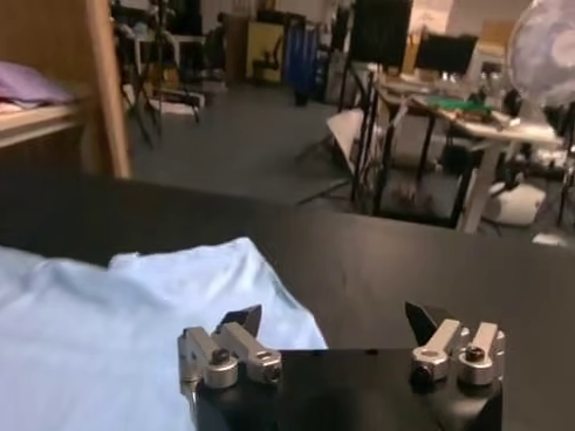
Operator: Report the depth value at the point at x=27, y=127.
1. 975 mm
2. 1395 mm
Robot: 1. 975 mm
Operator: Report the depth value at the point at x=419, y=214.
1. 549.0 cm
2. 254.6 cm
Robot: 2. 254.6 cm
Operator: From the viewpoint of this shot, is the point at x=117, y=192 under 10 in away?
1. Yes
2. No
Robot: 2. No
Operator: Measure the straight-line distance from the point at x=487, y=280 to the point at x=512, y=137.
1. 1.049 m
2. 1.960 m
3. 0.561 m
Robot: 1. 1.049 m
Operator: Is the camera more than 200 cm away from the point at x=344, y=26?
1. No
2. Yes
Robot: 2. Yes
